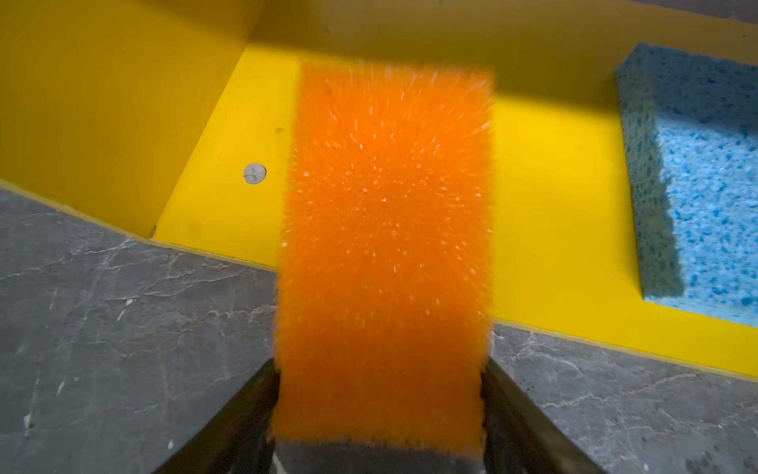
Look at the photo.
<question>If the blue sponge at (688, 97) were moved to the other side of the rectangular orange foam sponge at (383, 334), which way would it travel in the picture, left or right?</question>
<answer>left</answer>
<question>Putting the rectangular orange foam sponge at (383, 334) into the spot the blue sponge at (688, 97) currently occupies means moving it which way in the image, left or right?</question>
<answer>right</answer>
